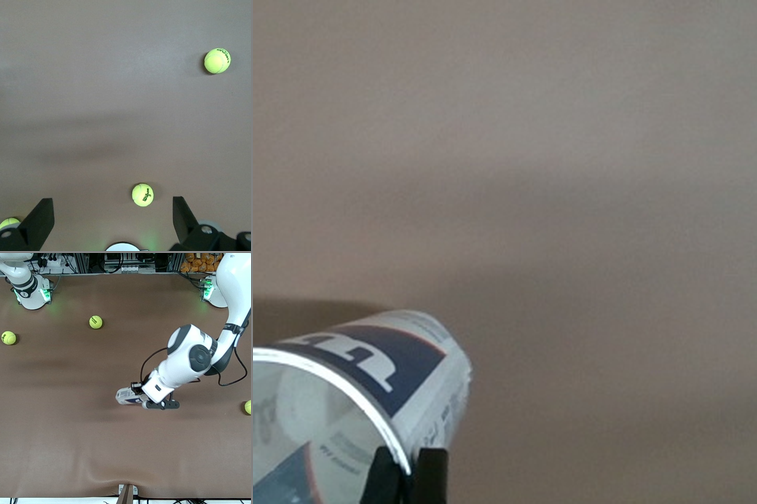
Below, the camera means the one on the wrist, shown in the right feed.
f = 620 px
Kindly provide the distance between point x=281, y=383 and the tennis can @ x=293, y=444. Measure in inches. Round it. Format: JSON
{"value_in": 1}
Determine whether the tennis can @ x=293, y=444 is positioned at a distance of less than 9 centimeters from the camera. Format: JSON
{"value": false}
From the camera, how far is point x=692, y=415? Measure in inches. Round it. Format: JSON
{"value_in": 19}
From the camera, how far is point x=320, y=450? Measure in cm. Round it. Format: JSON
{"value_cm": 23}
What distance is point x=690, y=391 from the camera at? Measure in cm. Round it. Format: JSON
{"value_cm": 48}
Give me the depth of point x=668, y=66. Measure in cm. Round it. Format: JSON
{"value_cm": 42}
